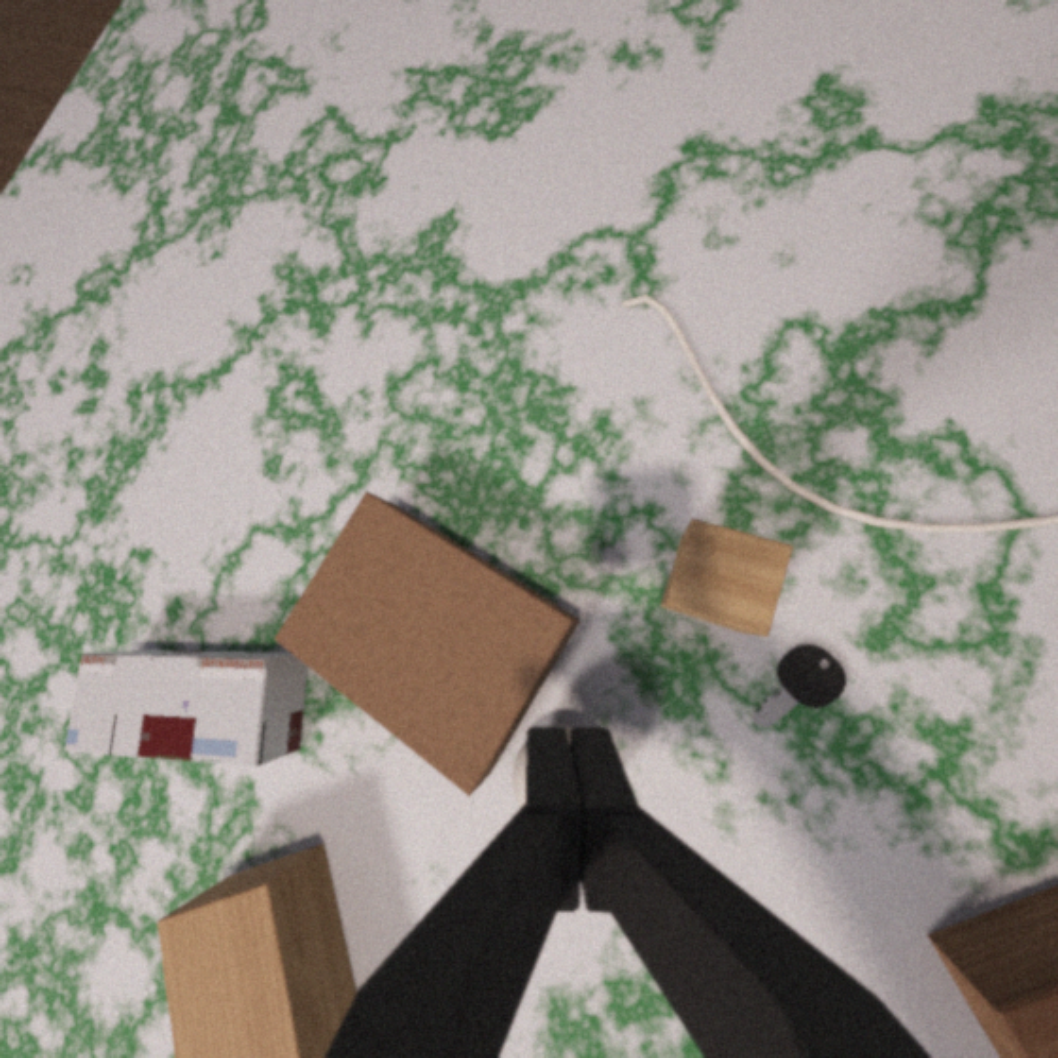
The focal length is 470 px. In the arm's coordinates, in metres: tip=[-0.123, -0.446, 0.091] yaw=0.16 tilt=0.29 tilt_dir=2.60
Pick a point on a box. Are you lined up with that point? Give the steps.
Box: pixel (427, 639)
Where the gripper would land: (598, 698)
Error right in the image ≈ -0.071 m
Error up in the image ≈ 0.026 m
Image right, in the arm's axes = (cos(yaw), sin(yaw)) = (cos(0.16), sin(0.16)) = (0.987, 0.159)
Image up, in the arm's axes = (-sin(yaw), cos(yaw)) = (-0.159, 0.987)
Move = error right * image right + error up * image up = -0.071 * (0.987, 0.159) + 0.026 * (-0.159, 0.987) = (-0.074, 0.014) m
Target = tip + move = (-0.123, -0.446) + (-0.074, 0.014) = (-0.197, -0.432) m
Length of the move = sqrt((-0.074)^2 + 0.014^2) = 0.075 m
Lined up (within 0.02 m)? 0.075 >= 0.02, so no
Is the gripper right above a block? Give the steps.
Block: pixel (728, 577)
Where the gripper would land: (598, 698)
Error right in the image ≈ 0.050 m
Error up in the image ≈ 0.051 m
Image right, in the arm's axes = (cos(yaw), sin(yaw)) = (cos(0.16), sin(0.16)) = (0.987, 0.159)
Image up, in the arm's axes = (-sin(yaw), cos(yaw)) = (-0.159, 0.987)
Move = error right * image right + error up * image up = 0.050 * (0.987, 0.159) + 0.051 * (-0.159, 0.987) = (0.041, 0.058) m
Target = tip + move = (-0.123, -0.446) + (0.041, 0.058) = (-0.082, -0.388) m
Length of the move = sqrt(0.041^2 + 0.058^2) = 0.071 m
Lined up (within 0.02 m)? 0.071 >= 0.02, so no
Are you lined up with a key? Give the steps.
Key: pixel (803, 682)
Where the gripper would land: (598, 698)
Error right in the image ≈ 0.084 m
Error up in the image ≈ 0.011 m
Image right, in the arm's axes = (cos(yaw), sin(yaw)) = (cos(0.16), sin(0.16)) = (0.987, 0.159)
Image up, in the arm's axes = (-sin(yaw), cos(yaw)) = (-0.159, 0.987)
Move = error right * image right + error up * image up = 0.084 * (0.987, 0.159) + 0.011 * (-0.159, 0.987) = (0.081, 0.024) m
Target = tip + move = (-0.123, -0.446) + (0.081, 0.024) = (-0.042, -0.422) m
Length of the move = sqrt(0.081^2 + 0.024^2) = 0.084 m
Lined up (within 0.02 m)? 0.084 >= 0.02, so no
